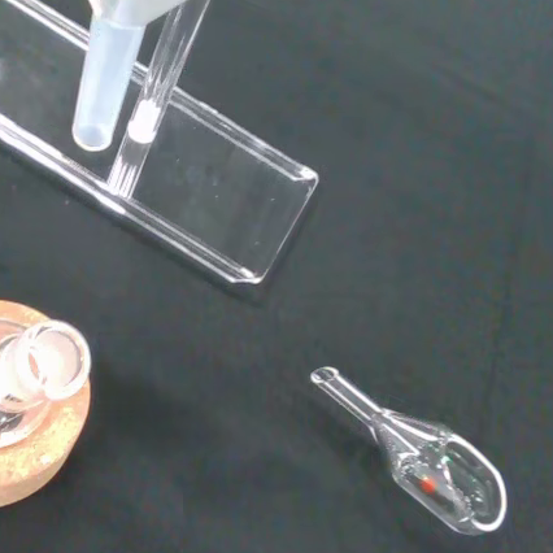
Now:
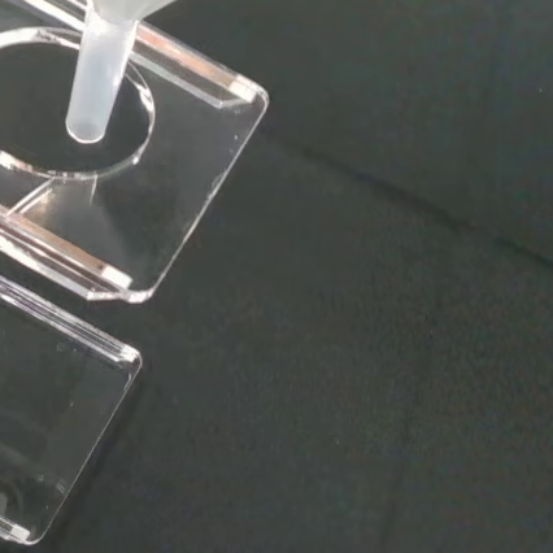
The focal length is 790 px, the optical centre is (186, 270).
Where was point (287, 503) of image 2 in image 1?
[430, 289]
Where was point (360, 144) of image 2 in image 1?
[464, 58]
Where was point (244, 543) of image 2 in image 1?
[401, 309]
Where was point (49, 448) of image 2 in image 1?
[257, 227]
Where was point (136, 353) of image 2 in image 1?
[313, 174]
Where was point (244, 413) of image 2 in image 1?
[393, 227]
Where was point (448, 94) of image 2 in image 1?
[529, 32]
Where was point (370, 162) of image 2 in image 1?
[473, 72]
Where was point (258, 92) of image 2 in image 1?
out of view
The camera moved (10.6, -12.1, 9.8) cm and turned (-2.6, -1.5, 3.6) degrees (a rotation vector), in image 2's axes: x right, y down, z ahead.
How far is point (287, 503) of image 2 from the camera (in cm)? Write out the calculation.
In image 1: (430, 289)
Lens distortion: small
Without the rotation = (430, 289) rotated by (2.6, 1.5, -3.6) degrees = (453, 237)
Parallax in y = 237 - 503 = -266 px
Pixels from centre = 237 - 270 = -33 px
Depth = (focal length * move down - pixels from centre * move ahead) / parallax = (790 * (-12.1) - (-33) * 9.8) / (-266) = (-9559 - (-323.4)) / (-266) = -9235.6 / (-266) = 34.7 cm
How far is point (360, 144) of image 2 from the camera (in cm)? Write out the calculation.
In image 1: (464, 58)
Lens distortion: small
Without the rotation = (464, 58) rotated by (2.6, 1.5, -3.6) degrees = (476, -1)
Parallax in y = -1 - 144 = -145 px
Pixels from centre = -1 - 270 = -271 px
Depth = (focal length * move down - pixels from centre * move ahead) / parallax = (790 * (-12.1) - (-271) * 9.8) / (-145) = (-9559 - (-2655.8)) / (-145) = -6903.2 / (-145) = 47.6 cm
